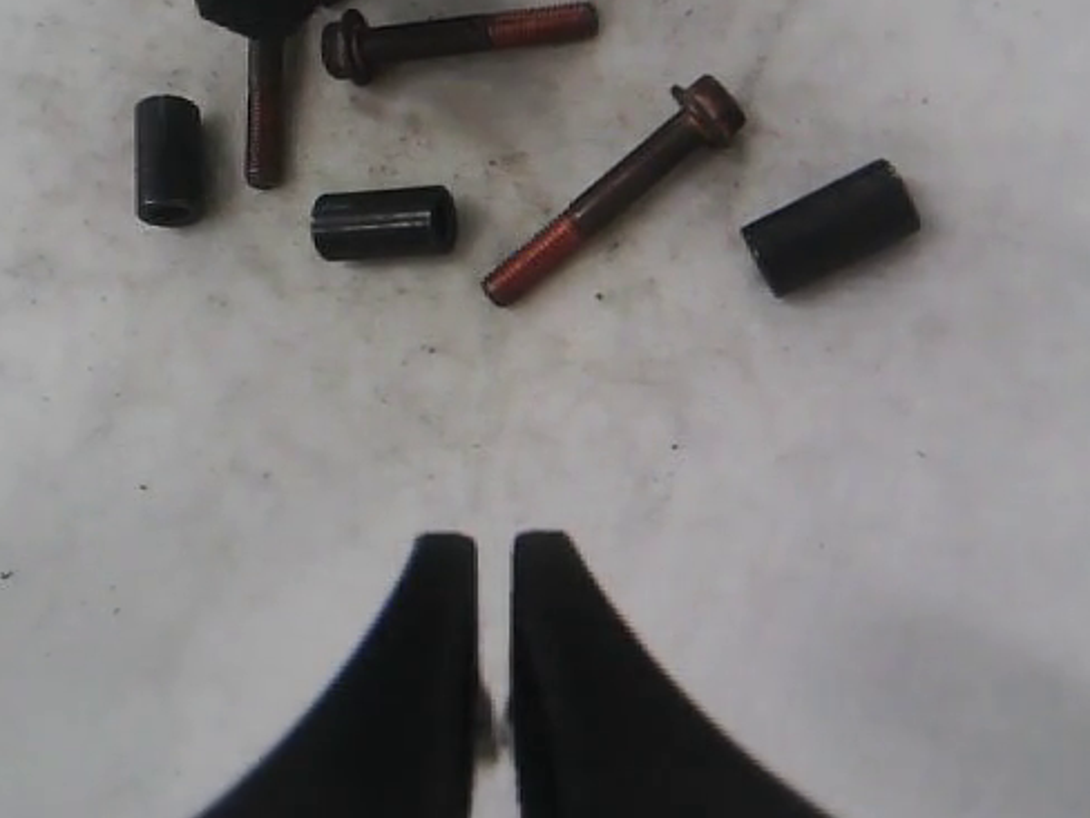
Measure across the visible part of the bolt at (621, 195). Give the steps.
True size ≈ 7.1 cm
Opposite edges: (517, 300), (727, 90)
Apparent size = √((727 - 517)² + (300 - 90)²) = 297 px
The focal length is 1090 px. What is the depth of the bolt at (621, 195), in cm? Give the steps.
Depth = focal length × true size / apparent size = 1090 × 7.1 / 297 = 26.1 cm
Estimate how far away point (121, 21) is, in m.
0.347
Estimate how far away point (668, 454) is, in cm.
25.1
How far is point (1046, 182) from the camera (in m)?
0.239
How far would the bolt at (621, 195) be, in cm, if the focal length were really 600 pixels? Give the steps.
Depth = focal length × true size / apparent size = 600 × 7.1 / 297 = 14.3 cm
